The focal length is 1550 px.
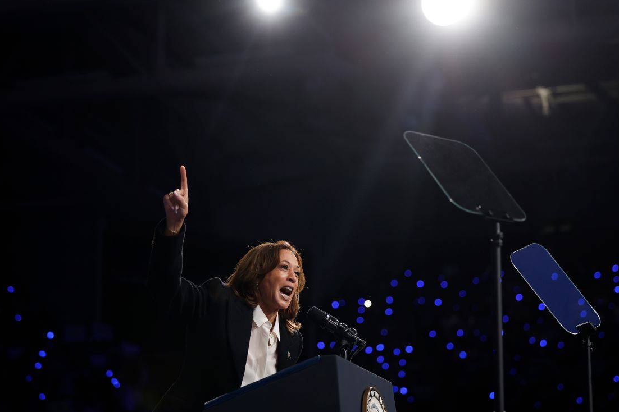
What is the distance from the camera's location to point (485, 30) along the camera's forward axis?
669cm

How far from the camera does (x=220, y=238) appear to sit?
771 inches

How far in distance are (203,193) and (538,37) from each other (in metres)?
9.77

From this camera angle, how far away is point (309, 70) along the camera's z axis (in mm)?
11192

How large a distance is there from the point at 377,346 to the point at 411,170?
2.66 meters

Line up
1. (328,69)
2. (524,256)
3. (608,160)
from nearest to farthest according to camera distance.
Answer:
(524,256), (328,69), (608,160)

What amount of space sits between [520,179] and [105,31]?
6.90m

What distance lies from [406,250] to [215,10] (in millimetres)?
6585

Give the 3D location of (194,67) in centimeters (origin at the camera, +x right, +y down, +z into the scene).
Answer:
(-107, -128, 1440)

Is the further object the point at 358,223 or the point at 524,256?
the point at 358,223

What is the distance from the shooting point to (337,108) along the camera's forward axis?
1442 centimetres

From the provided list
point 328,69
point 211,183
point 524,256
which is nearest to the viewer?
point 524,256

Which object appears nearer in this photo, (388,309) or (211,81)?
(211,81)

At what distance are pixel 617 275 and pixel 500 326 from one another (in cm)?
1082

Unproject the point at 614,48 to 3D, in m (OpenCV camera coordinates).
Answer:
(2.33, -1.20, 11.88)

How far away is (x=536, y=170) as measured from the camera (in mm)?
16859

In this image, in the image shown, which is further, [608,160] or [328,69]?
[608,160]

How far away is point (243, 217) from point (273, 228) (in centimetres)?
49

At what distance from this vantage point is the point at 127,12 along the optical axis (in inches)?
500

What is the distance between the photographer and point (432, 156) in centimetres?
452

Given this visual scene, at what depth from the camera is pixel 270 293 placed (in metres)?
4.84

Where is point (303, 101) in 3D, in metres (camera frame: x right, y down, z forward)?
(-0.06, -0.96, 14.20)

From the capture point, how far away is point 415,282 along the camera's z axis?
17.2 meters
